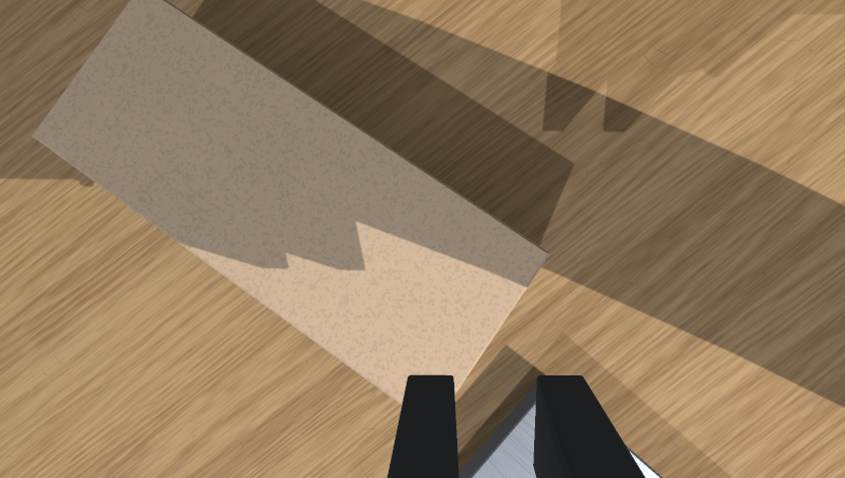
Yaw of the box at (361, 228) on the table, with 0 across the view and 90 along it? 35 deg
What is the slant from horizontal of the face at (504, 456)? 0 deg
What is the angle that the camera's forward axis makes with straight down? 7 deg
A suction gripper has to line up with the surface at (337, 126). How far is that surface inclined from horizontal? 0 deg
